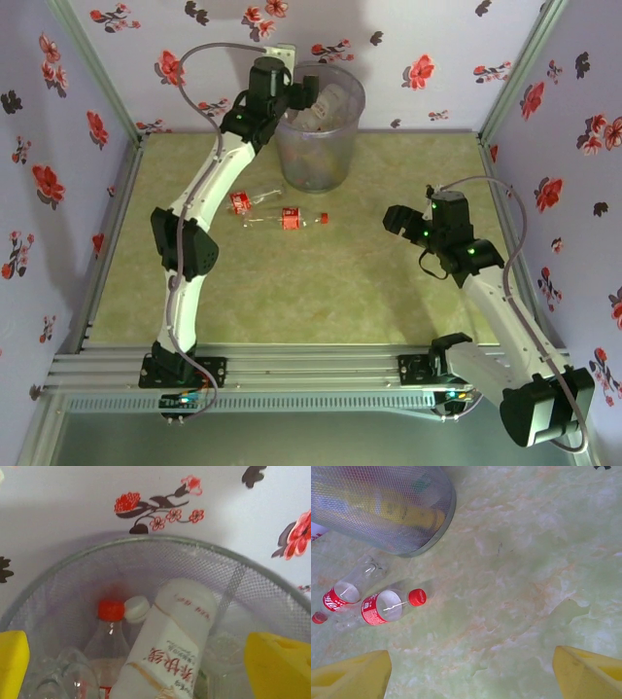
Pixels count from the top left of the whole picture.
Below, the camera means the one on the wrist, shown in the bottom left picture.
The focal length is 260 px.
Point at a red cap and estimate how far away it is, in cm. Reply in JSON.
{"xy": [111, 610], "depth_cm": 30.2}
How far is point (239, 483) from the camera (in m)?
0.322
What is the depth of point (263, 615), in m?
0.250
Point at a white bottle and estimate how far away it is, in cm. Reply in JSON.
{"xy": [175, 643], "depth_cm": 22.5}
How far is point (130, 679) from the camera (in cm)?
20.3
